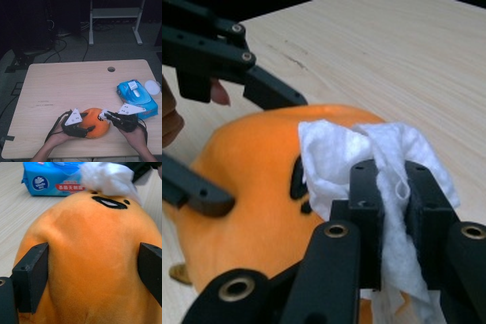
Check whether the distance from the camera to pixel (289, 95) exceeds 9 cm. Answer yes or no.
yes
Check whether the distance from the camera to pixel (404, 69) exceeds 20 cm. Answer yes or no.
yes
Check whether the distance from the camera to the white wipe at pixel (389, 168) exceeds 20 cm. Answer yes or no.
no
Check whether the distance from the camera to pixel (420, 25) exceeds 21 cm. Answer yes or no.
yes
